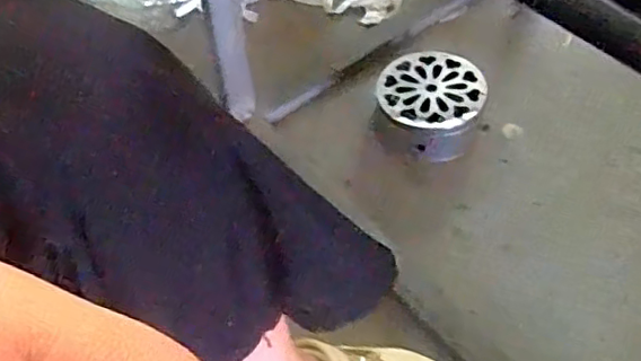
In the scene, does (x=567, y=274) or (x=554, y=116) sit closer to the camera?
(x=567, y=274)

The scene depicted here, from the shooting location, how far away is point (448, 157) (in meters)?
0.832

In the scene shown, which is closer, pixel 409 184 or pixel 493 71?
pixel 409 184

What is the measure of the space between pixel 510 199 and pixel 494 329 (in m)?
0.177

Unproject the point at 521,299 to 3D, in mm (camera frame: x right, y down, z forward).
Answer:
(220, 130, 734)

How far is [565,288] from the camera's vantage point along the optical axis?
74.6cm

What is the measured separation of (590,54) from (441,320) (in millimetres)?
439

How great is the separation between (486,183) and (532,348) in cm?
21.2

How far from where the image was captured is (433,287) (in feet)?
2.386

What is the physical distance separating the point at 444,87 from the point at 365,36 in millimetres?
194

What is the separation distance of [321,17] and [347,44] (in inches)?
2.77

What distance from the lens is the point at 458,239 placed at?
30.39 inches

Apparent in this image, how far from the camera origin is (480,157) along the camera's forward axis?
0.843 meters

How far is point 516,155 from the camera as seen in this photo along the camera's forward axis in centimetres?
84.7

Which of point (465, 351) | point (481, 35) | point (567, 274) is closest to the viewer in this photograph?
point (465, 351)

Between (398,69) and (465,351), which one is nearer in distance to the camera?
(465,351)

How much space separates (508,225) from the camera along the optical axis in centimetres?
79.1

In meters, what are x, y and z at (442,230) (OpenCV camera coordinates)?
(0.141, 0.058, 0.775)

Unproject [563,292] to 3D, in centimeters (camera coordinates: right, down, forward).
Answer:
(26.9, 12.4, 74.3)

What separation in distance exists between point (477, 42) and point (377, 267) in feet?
2.025

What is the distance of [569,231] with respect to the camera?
2.579 ft

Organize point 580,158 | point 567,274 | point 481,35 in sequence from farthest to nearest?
point 481,35 → point 580,158 → point 567,274

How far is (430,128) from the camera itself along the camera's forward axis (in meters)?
0.793
